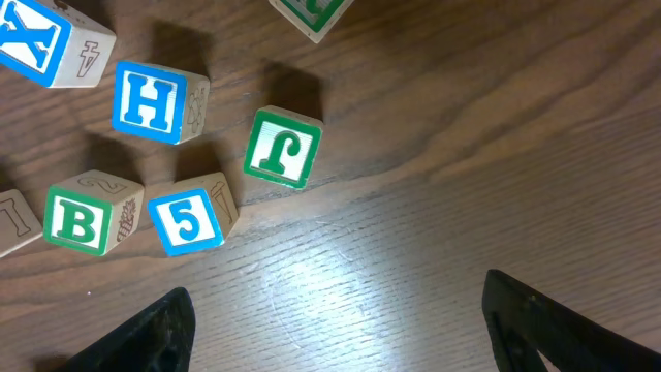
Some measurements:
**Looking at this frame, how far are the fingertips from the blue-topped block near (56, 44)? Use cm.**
15.0 cm.

